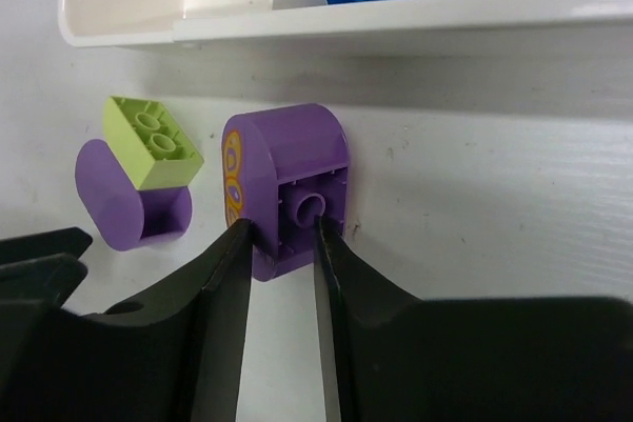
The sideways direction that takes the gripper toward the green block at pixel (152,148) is left.
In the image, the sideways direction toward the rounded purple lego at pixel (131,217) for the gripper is left.
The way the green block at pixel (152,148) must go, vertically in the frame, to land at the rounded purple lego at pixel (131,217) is down.
